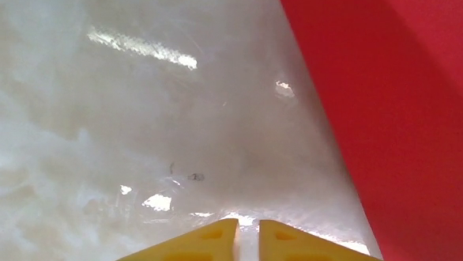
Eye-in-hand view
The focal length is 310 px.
**Question:** How much lateral travel brings the tool tip in line with the red paper sheet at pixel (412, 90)?
**Answer:** About 5.7 cm right, I think.

**Question:** Guess how far the red paper sheet is from the lens.
**Answer:** That's 10.8 cm.

